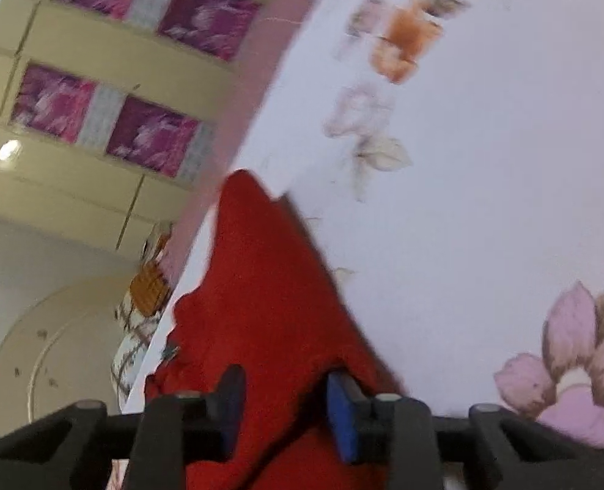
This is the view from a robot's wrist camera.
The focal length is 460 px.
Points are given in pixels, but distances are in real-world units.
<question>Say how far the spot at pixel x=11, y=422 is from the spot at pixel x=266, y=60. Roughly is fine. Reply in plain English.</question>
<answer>roughly 1.6 m</answer>
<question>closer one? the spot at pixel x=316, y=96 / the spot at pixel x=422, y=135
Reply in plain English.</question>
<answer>Going with the spot at pixel x=422, y=135.</answer>
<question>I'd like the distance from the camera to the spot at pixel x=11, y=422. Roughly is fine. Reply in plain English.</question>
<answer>The camera is 1.3 m from the spot at pixel x=11, y=422.</answer>
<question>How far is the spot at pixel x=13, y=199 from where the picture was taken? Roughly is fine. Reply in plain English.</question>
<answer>Looks like 2.3 m.</answer>
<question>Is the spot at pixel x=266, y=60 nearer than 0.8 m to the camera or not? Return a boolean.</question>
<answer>false</answer>
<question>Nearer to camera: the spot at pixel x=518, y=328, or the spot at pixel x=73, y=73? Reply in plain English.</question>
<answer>Pretty sure it's the spot at pixel x=518, y=328.</answer>
